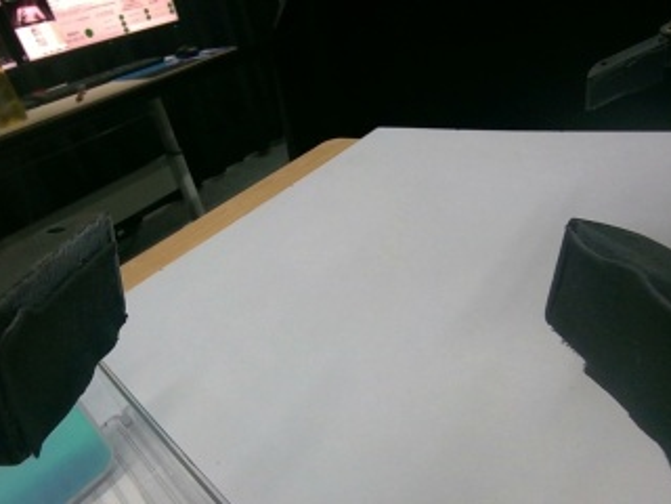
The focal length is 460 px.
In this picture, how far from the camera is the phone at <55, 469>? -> 236 millimeters.
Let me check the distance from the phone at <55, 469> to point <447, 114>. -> 1021 millimeters.
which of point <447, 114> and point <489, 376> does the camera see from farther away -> Point <447, 114>.
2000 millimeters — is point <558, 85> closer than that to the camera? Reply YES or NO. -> YES.
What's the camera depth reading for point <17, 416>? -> 60 millimeters.
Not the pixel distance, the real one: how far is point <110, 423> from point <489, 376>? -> 242 millimeters.
